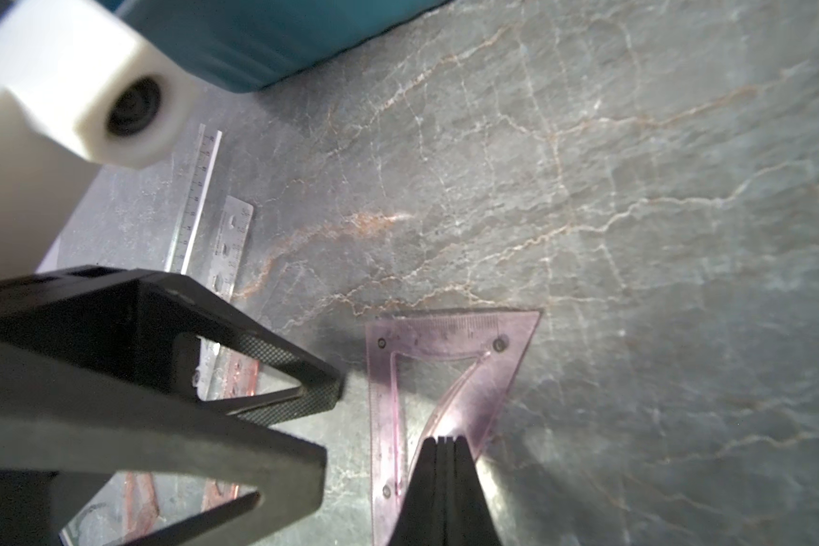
Q1. State the distance between the gripper fingertips and the purple tinted triangle ruler. I need it in m.
A1. 0.038 m

Q2. How far from the camera would you say the dark teal storage box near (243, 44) is (m)?
A2. 0.146 m

Q3. In the wrist image, what vertical offset does the dark teal storage box have from the end effector's pointing axis (m)?
A3. up 0.112 m

Q4. Does reaching the dark teal storage box mean moving the hand left or right?
A4. left

